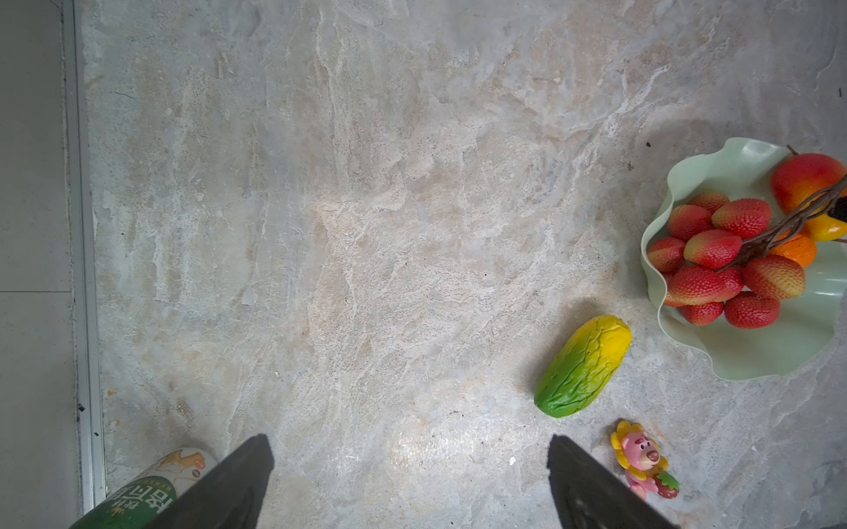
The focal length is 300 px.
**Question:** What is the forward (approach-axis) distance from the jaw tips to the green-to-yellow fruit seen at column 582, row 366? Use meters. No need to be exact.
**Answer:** 0.17 meters

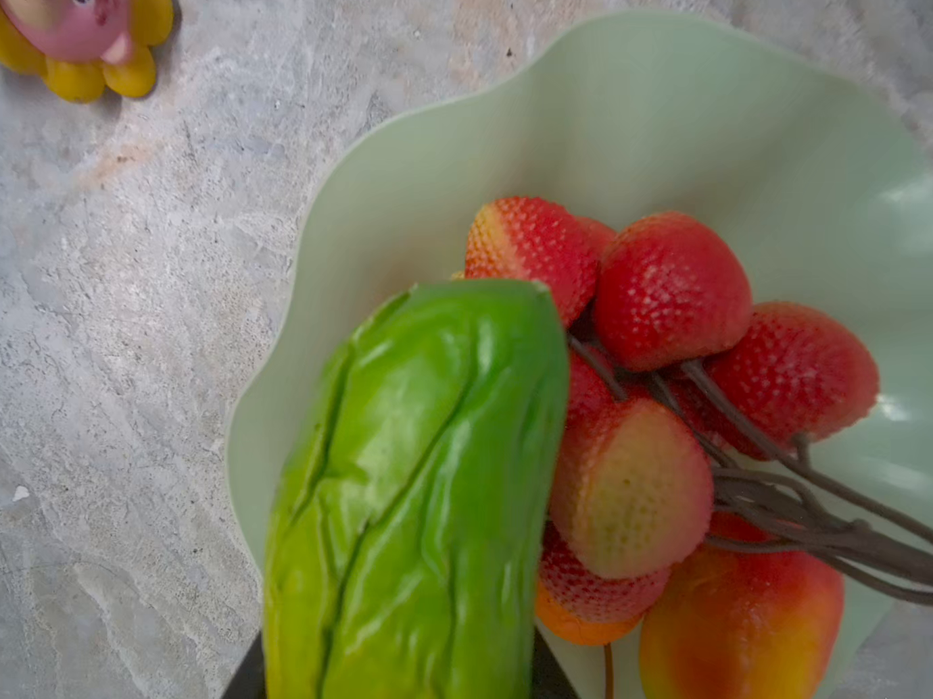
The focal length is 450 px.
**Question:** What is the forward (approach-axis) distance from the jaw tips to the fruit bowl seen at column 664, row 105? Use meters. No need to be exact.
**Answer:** 0.08 meters

